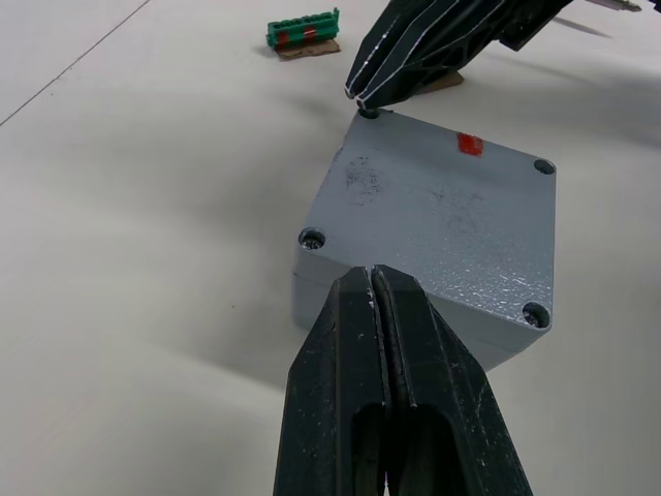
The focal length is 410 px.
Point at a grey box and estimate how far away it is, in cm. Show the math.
Position in the image: (458, 216)
Opposite edges: (310, 211), (553, 267)
Apparent size = √((553 − 310)² + (267 − 211)²) = 249 px
Actual size ≈ 7.0 cm
Depth = focal length × actual size ÷ apparent size = 410 × 7.0 ÷ 249 = 11.5 cm
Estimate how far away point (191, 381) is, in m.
0.129
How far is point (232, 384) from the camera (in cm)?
12.9
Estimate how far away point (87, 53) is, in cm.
22.6
